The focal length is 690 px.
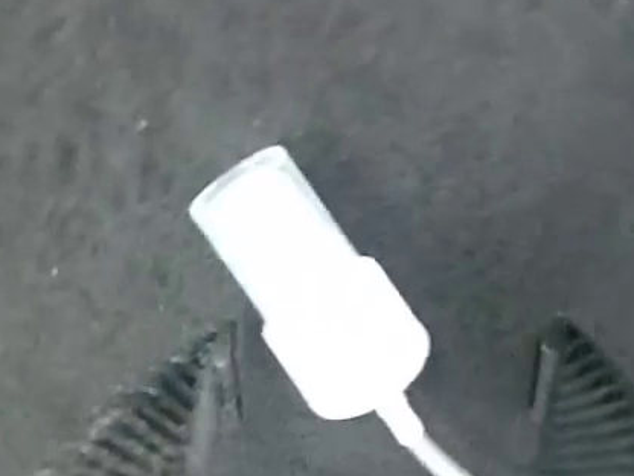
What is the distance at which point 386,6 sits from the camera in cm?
11.4

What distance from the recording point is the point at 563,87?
0.122 m

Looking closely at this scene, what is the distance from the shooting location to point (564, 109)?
0.124m

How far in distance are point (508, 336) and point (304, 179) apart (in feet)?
0.174

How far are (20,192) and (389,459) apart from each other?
0.295 feet

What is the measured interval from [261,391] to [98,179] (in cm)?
5.3

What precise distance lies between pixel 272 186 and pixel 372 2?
0.035 metres

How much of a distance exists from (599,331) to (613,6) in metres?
0.062

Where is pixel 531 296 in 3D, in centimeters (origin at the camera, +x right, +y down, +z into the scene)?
(4.2, 1.2, 13.5)

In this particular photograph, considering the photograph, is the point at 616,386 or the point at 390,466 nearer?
the point at 616,386

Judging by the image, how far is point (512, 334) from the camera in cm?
13.8

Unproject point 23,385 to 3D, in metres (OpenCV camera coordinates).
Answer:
(-0.055, 0.028, 0.129)

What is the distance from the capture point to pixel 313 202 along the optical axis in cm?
12.3

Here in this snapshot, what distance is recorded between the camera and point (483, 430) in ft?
0.476

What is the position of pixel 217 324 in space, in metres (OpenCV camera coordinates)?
(-0.019, 0.016, 0.130)

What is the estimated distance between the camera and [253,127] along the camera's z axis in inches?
4.68

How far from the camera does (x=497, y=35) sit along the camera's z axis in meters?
0.118

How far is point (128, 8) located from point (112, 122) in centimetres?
1.8

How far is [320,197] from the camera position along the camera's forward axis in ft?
0.405
